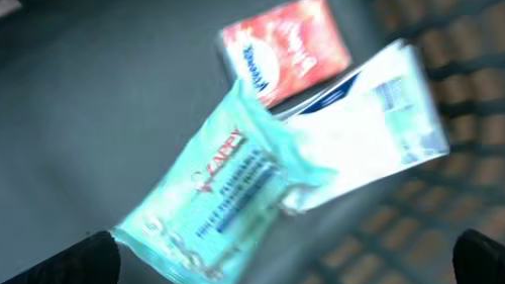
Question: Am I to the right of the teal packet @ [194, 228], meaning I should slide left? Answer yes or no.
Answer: Yes

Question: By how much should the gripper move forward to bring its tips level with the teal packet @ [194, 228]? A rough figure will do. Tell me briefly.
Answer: The teal packet @ [194, 228]: 0.07 m.

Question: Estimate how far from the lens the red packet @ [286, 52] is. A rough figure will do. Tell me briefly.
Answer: Looks like 0.20 m.

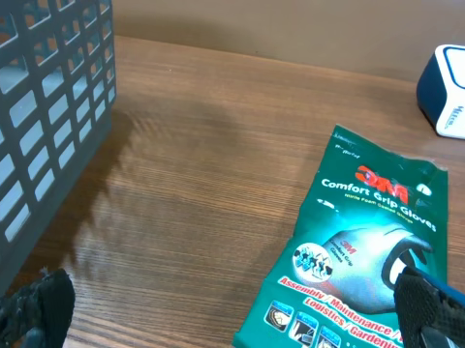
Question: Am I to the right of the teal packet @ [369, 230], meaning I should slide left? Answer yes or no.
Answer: No

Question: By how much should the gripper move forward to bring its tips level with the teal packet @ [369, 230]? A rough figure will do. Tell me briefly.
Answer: The teal packet @ [369, 230]: 0.15 m.

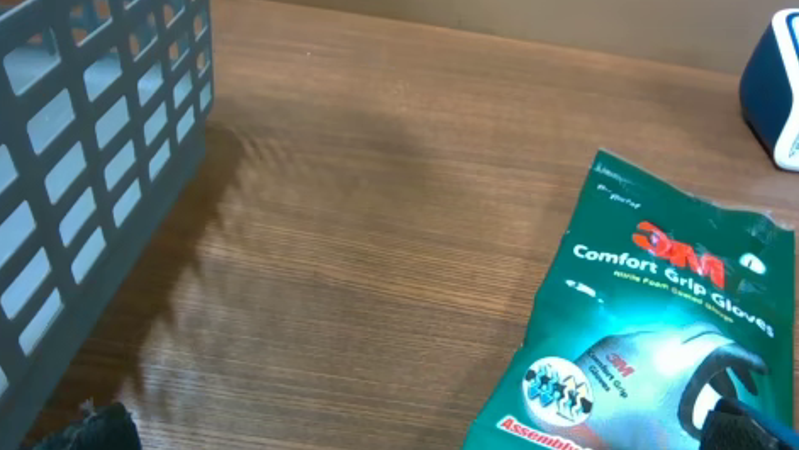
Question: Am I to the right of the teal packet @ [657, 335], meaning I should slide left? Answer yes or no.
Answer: No

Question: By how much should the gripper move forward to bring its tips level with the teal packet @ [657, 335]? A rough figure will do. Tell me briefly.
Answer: The teal packet @ [657, 335]: 0.15 m.

